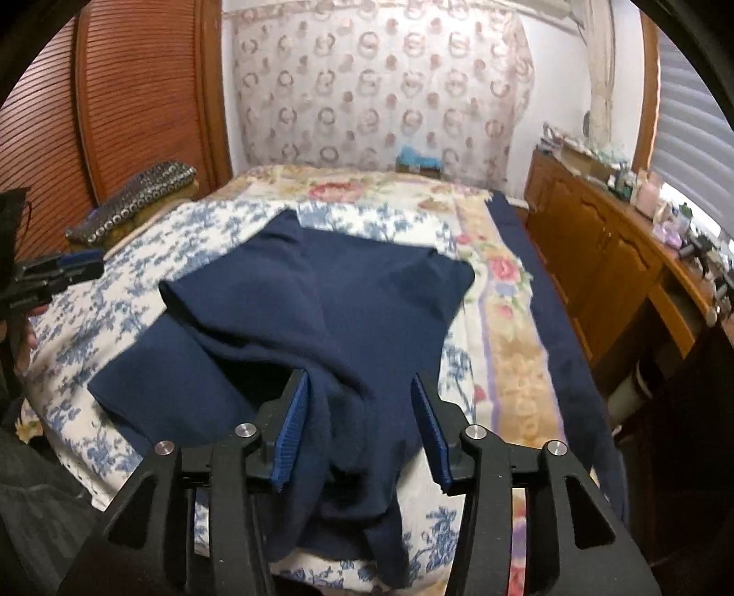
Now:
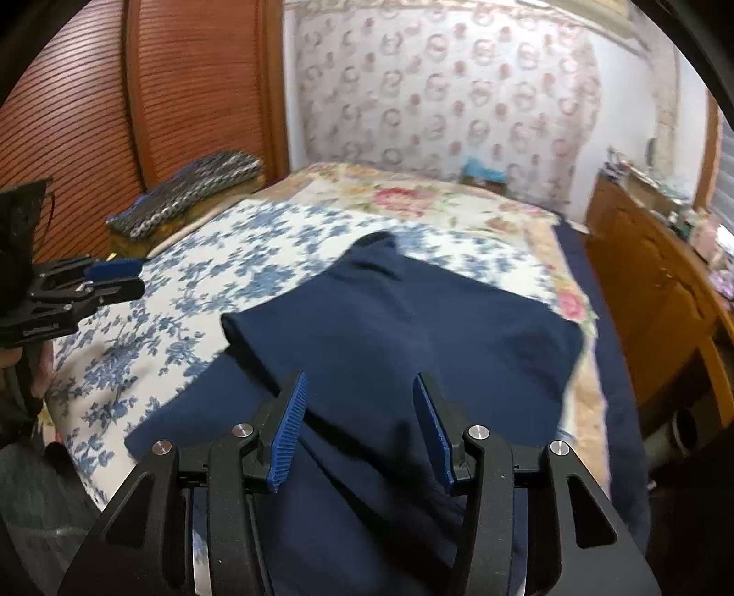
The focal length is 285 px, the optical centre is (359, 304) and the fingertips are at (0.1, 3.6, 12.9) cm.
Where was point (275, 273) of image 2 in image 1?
[205, 255]
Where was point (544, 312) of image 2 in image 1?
[430, 255]
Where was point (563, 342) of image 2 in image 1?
[445, 274]
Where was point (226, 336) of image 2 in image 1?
[163, 299]
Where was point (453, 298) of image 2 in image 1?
[347, 254]
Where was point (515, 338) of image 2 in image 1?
[401, 276]
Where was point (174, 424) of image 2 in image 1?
[124, 371]
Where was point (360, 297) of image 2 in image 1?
[267, 260]
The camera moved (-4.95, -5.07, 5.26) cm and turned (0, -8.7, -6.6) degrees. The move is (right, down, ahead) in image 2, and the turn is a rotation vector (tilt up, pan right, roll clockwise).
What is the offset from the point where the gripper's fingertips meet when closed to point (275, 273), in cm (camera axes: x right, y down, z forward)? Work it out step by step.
In image 1: (205, 255)
Lens distortion: too large to triangulate
Depth ≈ 31.2 cm
Right of the camera ≈ -9.5 cm
Down from the camera ≈ -3.6 cm
Offset = (right, down, depth) − fingertips = (-9.5, -3.6, 31.2) − (0.1, 3.6, 12.9) = (-9.6, -7.2, 18.3) cm
Between the fingers? no
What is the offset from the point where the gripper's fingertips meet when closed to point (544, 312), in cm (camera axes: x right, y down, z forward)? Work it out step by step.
In image 1: (430, 255)
Lens distortion: too large to triangulate
Depth ≈ 22.2 cm
Right of the camera ≈ 17.1 cm
Down from the camera ≈ 0.7 cm
Offset = (right, down, depth) − fingertips = (17.1, 0.7, 22.2) − (0.1, 3.6, 12.9) = (17.0, -2.9, 9.3) cm
Between the fingers? no
